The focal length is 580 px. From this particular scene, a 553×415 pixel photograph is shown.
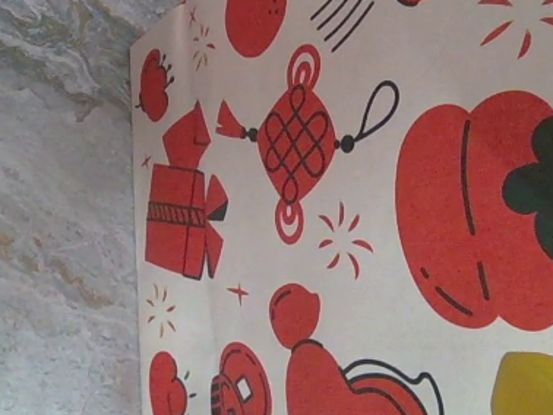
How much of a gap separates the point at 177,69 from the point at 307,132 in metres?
0.096

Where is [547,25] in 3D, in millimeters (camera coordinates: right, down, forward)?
(60, -41, 130)

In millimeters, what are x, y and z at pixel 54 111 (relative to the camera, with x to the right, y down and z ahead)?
(-106, -46, 264)

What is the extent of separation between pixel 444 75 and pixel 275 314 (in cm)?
9.9

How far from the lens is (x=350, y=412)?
17.6 centimetres

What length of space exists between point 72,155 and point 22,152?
24 mm

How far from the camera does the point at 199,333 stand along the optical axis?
0.797 feet

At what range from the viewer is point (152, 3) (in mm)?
312

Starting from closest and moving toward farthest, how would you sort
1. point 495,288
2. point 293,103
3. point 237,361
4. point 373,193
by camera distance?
1. point 495,288
2. point 373,193
3. point 293,103
4. point 237,361

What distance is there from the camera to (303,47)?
191mm

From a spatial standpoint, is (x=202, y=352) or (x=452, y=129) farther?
(x=202, y=352)

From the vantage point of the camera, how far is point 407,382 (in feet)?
0.523

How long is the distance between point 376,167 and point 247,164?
0.205 feet

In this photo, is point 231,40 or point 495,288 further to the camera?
point 231,40

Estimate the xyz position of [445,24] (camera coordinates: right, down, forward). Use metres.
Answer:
(0.044, -0.048, 0.149)

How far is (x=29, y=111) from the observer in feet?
0.839

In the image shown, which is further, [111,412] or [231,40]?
[111,412]

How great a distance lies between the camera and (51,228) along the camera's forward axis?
0.255m

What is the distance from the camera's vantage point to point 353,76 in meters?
0.174

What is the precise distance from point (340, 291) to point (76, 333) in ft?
0.451

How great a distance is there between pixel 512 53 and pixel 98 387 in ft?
0.713

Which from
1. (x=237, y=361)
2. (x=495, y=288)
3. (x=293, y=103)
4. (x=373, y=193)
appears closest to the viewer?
(x=495, y=288)

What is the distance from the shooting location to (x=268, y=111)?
0.205 meters
